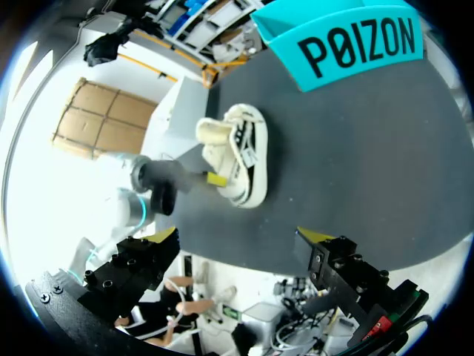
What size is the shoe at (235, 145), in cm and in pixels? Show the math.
Real span ≈ 21.3 cm
Edges: (225, 113), (256, 206)
Span in pixels = √((256 - 225)² + (206 - 113)²) = 98 px
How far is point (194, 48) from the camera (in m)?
1.682
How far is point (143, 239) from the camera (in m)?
0.079
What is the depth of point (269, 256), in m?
0.282
